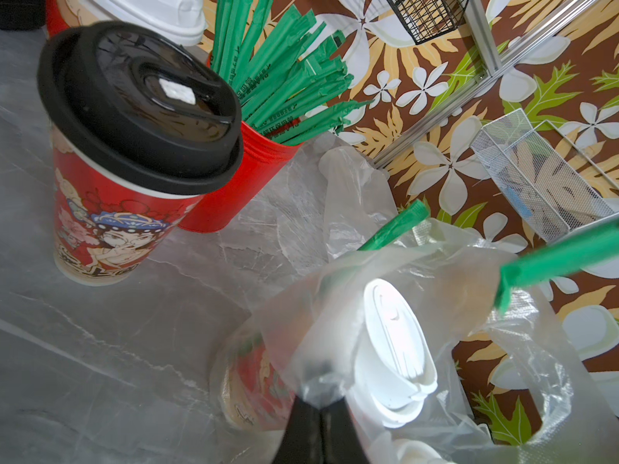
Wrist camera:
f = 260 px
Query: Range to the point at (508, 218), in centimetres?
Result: approx. 61.7 cm
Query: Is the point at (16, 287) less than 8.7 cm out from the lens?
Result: nope
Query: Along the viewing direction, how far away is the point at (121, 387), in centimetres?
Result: approx. 20.7 cm
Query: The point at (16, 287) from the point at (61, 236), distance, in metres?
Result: approx. 0.062 m
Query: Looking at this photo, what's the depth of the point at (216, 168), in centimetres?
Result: approx. 14.1 cm
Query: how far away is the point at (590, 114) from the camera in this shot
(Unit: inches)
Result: approx. 21.1 in
